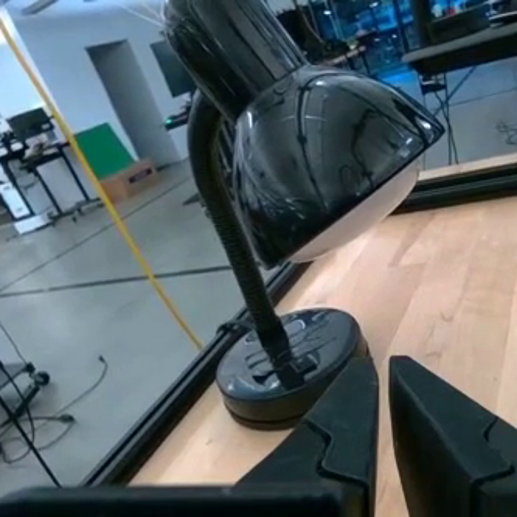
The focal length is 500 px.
Prompt: Is the arm lined up on the black desk lamp at column 334, row 134, give or take 1 in?
Response: Nope.

Prompt: What is the remaining forward travel for the fingers to reach the black desk lamp at column 334, row 134? In inches, please. Digits only.
Response: 6.9

